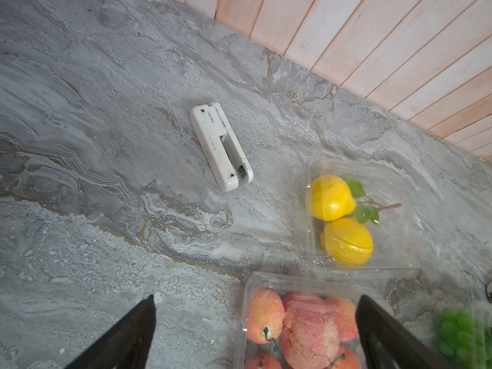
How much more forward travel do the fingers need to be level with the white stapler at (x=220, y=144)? 17.9 cm ahead.
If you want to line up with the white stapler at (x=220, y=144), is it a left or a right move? Left, no doubt.
